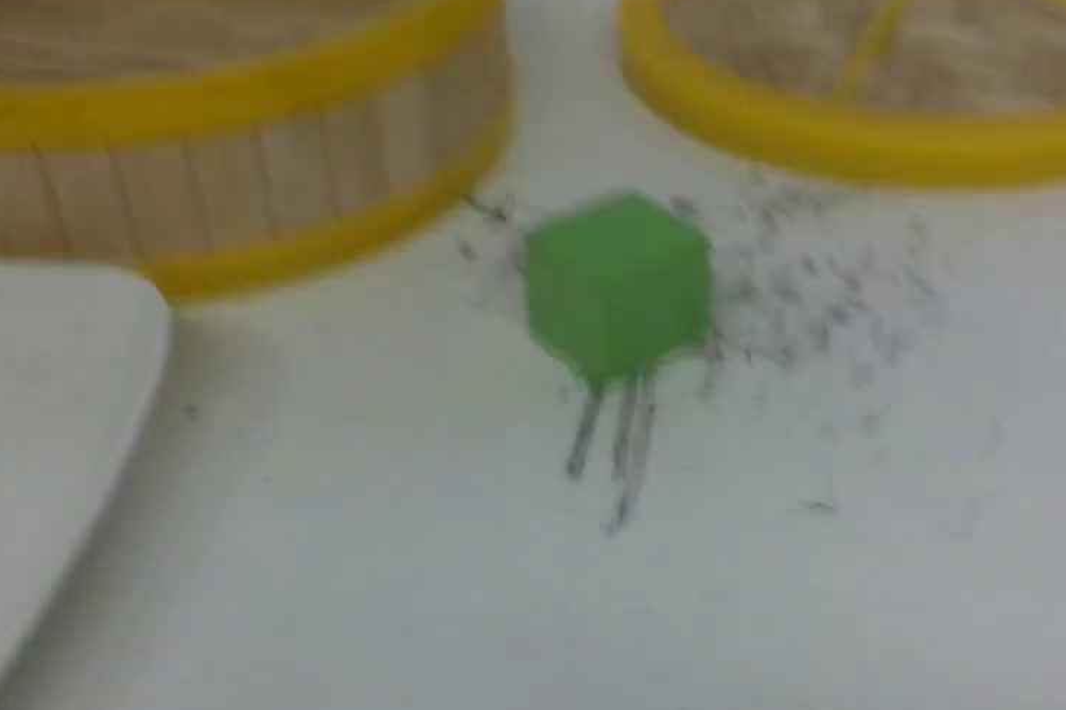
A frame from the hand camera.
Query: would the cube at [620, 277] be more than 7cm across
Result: No.
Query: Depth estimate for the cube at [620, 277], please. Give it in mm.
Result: 313
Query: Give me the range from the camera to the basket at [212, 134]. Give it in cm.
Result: 33.7
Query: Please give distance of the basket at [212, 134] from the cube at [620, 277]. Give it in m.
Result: 0.113
